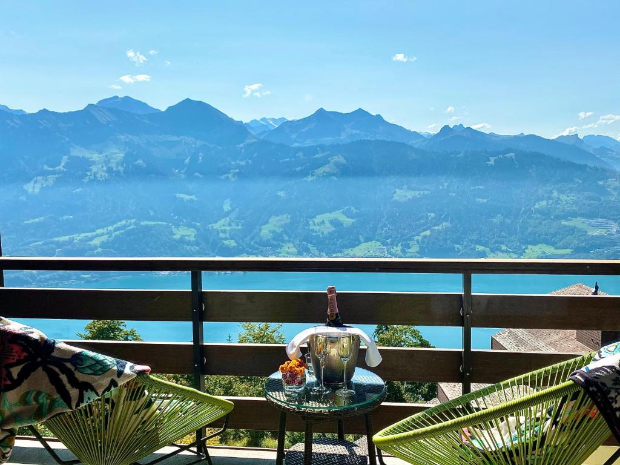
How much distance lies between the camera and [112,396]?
1669mm

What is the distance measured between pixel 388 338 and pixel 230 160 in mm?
36055

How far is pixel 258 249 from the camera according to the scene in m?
44.3

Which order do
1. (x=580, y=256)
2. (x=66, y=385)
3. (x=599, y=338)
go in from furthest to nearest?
(x=580, y=256) → (x=599, y=338) → (x=66, y=385)

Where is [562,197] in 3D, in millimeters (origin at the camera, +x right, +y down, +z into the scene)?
(20447, -2872, 43562)

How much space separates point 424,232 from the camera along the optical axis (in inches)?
1689

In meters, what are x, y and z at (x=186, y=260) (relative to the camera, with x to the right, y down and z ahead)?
(-0.56, 0.13, 2.41)

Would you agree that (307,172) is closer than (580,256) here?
No

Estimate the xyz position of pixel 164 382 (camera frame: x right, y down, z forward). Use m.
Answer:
(-0.48, 0.49, 1.77)

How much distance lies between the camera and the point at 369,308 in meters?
2.43

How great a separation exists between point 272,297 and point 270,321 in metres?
0.11

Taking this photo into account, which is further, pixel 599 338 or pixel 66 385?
pixel 599 338

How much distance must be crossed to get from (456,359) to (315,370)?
0.79 meters

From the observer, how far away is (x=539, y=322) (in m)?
2.34

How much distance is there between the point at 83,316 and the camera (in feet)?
8.56

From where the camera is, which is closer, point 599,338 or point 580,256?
point 599,338

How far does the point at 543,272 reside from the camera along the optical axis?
2273 millimetres

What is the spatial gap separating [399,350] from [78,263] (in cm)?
156

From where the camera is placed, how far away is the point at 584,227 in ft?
133

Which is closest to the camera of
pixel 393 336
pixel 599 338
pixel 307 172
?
pixel 599 338

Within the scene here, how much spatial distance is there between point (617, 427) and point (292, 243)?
1697 inches

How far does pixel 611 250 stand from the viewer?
38.7 m

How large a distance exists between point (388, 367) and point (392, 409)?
0.21 metres
